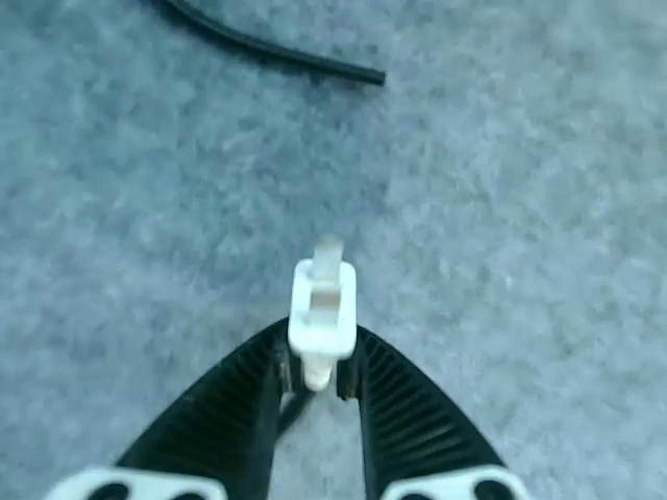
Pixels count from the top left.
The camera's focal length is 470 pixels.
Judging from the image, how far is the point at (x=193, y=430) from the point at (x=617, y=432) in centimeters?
15.4 cm
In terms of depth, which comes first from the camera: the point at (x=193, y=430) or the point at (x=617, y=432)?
the point at (x=193, y=430)
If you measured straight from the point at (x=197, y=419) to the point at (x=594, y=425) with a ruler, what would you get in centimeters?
14.4 cm
